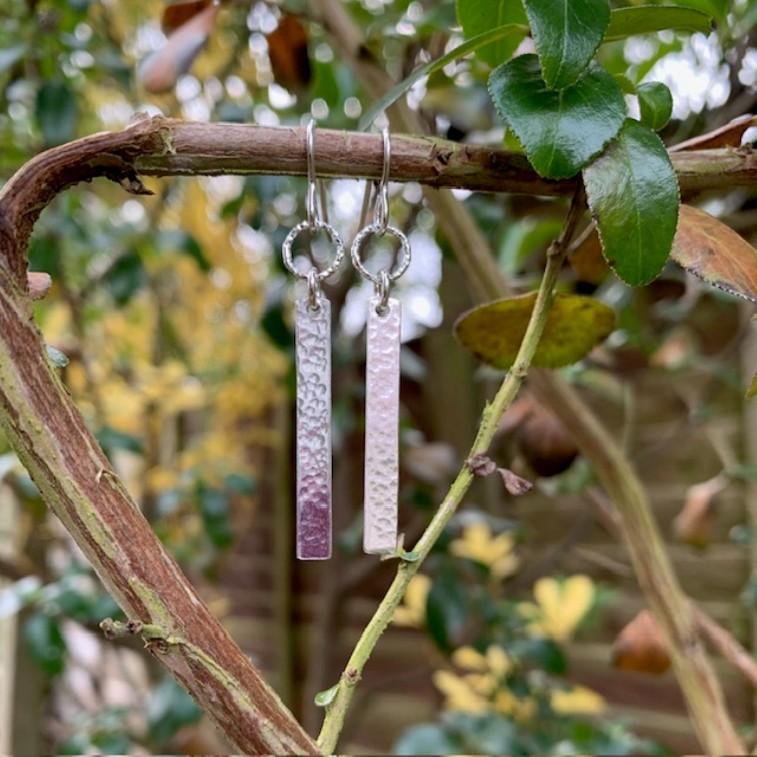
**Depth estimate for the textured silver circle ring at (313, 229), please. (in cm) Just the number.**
15.1

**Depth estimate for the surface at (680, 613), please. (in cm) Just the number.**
20.7

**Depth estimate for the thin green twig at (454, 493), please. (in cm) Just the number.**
13.8

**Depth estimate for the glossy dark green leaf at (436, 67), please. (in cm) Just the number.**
15.5

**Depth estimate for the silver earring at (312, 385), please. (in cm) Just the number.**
14.7

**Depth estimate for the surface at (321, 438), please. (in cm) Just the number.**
14.6

